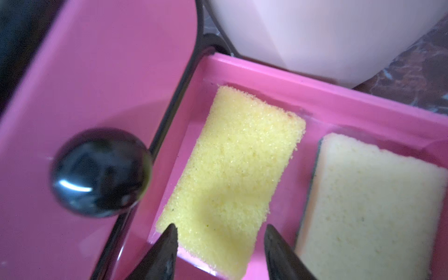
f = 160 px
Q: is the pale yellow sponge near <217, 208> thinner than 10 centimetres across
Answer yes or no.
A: yes
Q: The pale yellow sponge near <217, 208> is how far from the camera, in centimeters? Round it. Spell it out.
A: eleven centimetres
